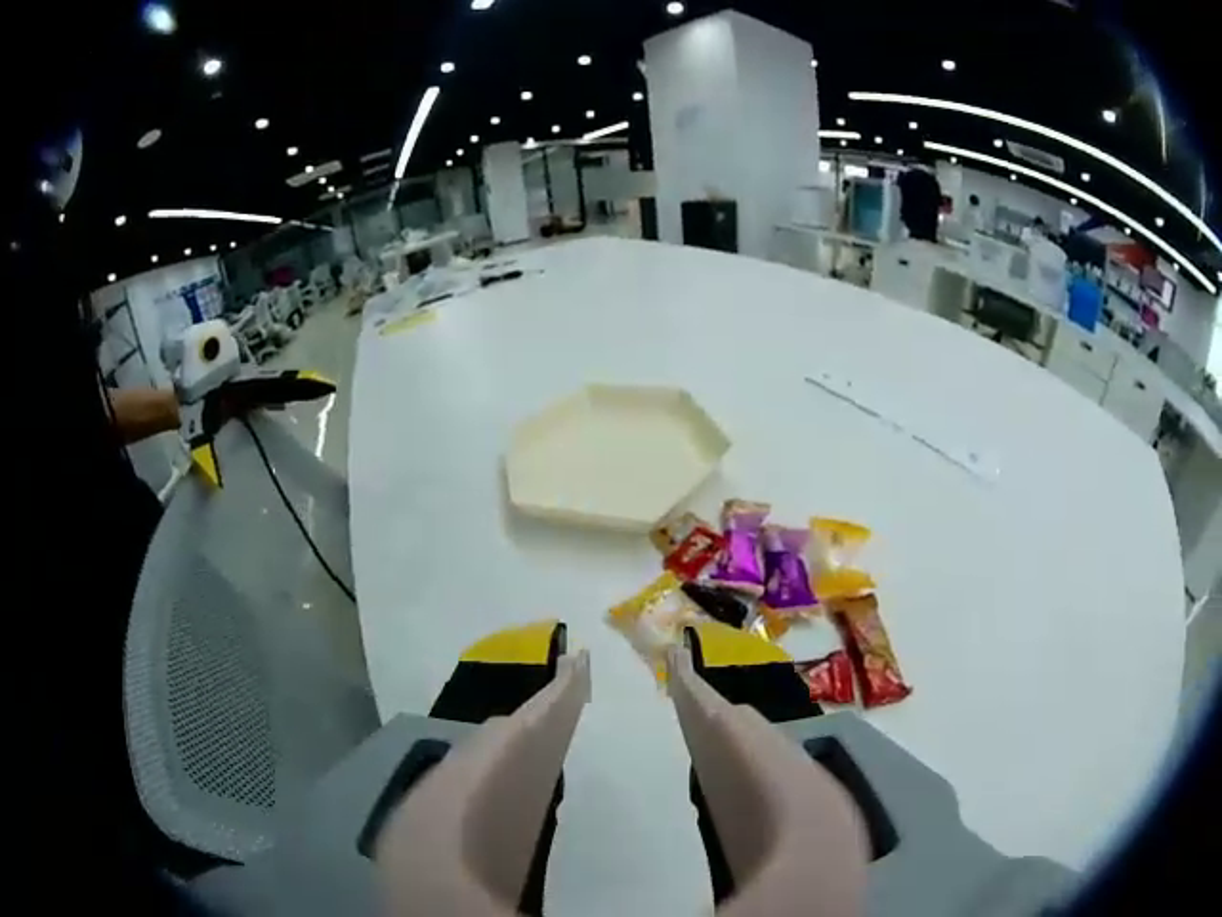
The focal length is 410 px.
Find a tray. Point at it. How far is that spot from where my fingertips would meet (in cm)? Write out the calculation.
Where the fingertips would meet: at (654, 615), depth ≈ 12.8 cm
Tray: at (608, 457), depth ≈ 39.0 cm
Ahead = object depth - fingertip depth = 39.0 - 12.8 = 26.2 cm
Right of the fingertips ≈ -2.3 cm
Down from the fingertips ≈ -4.9 cm
Total distance = √(ahead² + right² + down²) = √(26.2² + (-2.3)² + (-4.9)²) = 26.8 cm
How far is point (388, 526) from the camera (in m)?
0.343
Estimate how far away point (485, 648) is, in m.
0.085
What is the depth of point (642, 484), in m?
0.357
